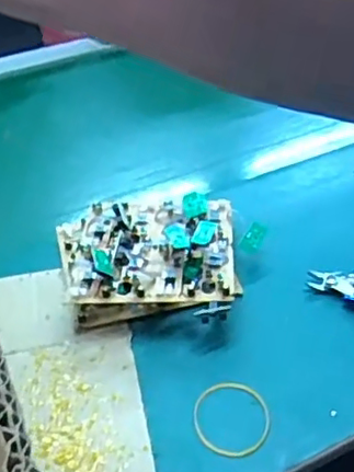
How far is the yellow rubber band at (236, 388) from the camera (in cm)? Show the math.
Edge pixels: (192, 420), (271, 420)
Physical size ≈ 5.6 cm
Size in the image = 271 - 192 = 79 px
Focal length ≈ 660 px
Distance from the camera = focal length · physical size / size in the image = 660 · 5.6 / 79 = 46.8 cm
